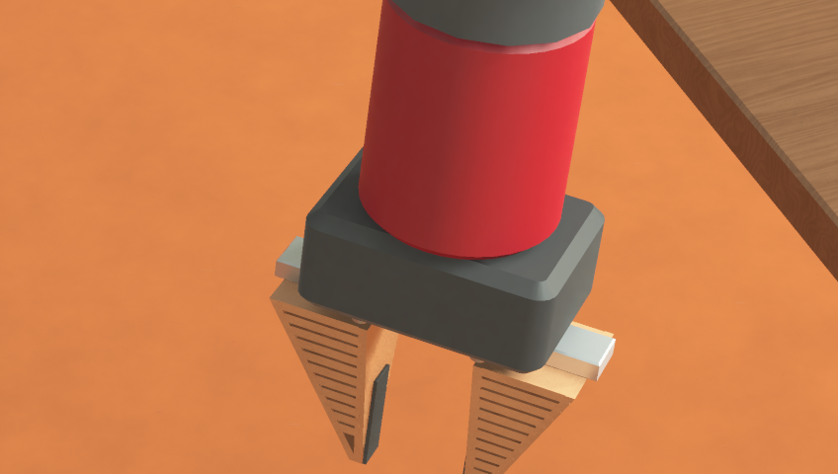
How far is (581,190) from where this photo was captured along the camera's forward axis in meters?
2.323

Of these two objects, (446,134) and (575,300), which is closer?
(446,134)

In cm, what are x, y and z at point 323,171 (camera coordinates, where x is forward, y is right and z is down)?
(233.2, -7.7, -5.3)

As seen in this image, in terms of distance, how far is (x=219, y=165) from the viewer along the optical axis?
233.3 centimetres

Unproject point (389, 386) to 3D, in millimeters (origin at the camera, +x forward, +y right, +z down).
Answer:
(2138, -22, 111)

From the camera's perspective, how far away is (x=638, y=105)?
7.913 feet

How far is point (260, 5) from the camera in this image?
2.506 meters

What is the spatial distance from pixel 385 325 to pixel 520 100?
8.1 centimetres

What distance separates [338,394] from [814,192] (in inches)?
15.92

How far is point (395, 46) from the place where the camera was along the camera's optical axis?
0.720 meters

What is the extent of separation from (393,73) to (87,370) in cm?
144.5

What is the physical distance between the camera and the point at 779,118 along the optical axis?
1190 millimetres

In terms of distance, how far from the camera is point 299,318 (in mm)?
782

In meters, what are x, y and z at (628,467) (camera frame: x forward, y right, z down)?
(2.080, 0.151, 0.167)

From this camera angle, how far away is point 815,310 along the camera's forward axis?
2.218 meters

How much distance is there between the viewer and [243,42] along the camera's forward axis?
2.463m

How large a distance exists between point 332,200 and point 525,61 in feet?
0.256

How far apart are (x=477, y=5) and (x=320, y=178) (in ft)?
5.346

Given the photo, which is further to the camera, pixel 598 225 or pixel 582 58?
pixel 598 225

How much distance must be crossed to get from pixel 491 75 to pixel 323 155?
5.384ft
